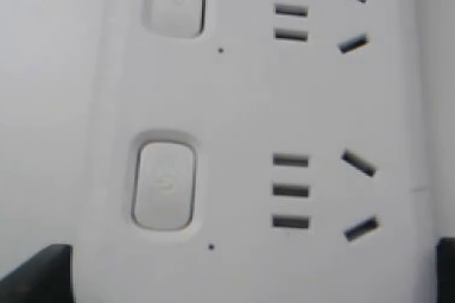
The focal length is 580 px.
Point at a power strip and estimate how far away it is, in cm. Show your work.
Location: (257, 232)
Edges: (93, 130), (422, 130)
Size in the image = 422 - 93 = 329 px
Physical size ≈ 6.9 cm
Distance from the camera = focal length × physical size / size in the image = 580 × 6.9 / 329 = 12.2 cm
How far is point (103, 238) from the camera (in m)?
0.109
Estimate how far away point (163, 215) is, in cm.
11.1
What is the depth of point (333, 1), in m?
0.133
